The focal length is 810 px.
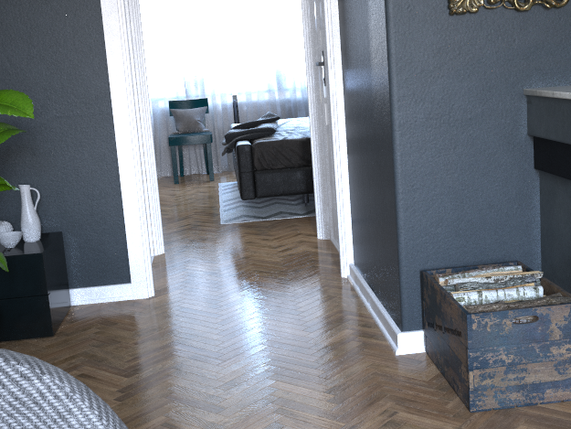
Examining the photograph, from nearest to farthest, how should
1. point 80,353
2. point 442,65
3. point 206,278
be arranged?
point 442,65 → point 80,353 → point 206,278

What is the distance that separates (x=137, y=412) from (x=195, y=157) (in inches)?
236

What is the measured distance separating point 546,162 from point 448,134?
0.37 metres

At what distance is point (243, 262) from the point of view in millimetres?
4716

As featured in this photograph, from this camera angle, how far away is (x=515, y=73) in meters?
2.97

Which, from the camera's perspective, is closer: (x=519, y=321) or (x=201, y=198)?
(x=519, y=321)

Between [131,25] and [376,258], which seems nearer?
[376,258]

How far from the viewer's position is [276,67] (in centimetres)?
845

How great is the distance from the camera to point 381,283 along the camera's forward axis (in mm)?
3471

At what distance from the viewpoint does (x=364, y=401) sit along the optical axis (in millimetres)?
2716

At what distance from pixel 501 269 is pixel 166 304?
5.87 ft

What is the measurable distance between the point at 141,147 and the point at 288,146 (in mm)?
1398

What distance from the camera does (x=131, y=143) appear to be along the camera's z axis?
398 cm

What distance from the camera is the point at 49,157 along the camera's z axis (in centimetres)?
400

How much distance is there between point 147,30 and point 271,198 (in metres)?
2.67

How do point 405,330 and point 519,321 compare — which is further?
point 405,330

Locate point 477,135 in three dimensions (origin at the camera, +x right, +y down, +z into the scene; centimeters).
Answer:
(72, -29, 300)

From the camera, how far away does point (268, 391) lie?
2.86 meters

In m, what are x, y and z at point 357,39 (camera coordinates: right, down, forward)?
(0.31, -0.76, 3.51)

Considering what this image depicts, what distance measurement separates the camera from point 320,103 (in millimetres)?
4965

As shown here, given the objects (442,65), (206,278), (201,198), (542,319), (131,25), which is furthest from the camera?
(201,198)

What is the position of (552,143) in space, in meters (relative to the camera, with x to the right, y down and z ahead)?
(0.95, -0.25, 2.85)

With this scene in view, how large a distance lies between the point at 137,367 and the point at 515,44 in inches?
74.5
